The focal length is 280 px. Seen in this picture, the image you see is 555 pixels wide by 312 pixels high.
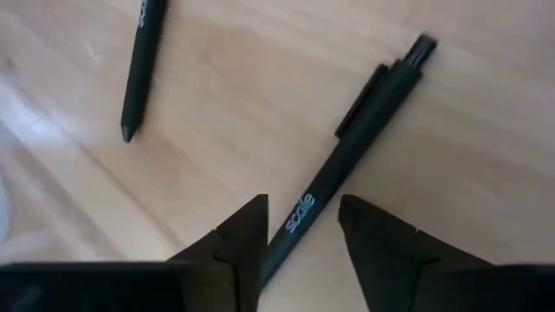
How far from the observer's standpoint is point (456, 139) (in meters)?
0.091

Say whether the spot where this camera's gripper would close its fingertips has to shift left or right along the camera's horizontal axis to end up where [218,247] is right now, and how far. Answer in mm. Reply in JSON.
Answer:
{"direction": "left", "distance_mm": 24}

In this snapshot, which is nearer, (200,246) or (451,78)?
(200,246)

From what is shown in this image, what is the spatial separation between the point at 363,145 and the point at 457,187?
34 mm

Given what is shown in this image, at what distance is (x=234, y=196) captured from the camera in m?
0.135

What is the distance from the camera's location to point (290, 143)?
0.392 feet

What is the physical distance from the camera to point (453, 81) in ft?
0.292

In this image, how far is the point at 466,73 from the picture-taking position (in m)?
0.088

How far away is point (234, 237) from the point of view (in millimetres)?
69

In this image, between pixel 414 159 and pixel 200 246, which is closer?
pixel 200 246

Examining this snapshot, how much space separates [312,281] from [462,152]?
7.7 centimetres

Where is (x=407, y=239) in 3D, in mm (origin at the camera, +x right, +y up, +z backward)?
(31, -20, -68)

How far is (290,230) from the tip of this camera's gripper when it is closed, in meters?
0.011

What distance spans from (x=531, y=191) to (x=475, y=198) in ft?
0.048

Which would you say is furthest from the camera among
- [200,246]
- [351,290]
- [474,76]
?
[351,290]

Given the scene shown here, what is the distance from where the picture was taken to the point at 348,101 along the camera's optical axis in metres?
0.106

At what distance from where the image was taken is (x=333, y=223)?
0.110 metres

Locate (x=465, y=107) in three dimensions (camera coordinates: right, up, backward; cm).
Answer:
(6.0, 1.6, -8.9)

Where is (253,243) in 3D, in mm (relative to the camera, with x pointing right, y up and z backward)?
(-7, -22, -73)

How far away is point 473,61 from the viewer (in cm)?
8.7

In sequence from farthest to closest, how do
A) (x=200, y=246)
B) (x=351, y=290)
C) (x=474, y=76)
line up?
(x=351, y=290)
(x=474, y=76)
(x=200, y=246)

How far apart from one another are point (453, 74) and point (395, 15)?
0.091 ft

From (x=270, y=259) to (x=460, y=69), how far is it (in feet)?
0.317

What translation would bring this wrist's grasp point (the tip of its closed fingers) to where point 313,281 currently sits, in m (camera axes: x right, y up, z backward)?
(0.004, -0.034, -0.010)

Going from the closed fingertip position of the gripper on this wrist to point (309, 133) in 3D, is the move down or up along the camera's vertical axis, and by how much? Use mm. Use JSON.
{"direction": "up", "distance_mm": 29}

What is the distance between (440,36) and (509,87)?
26 mm
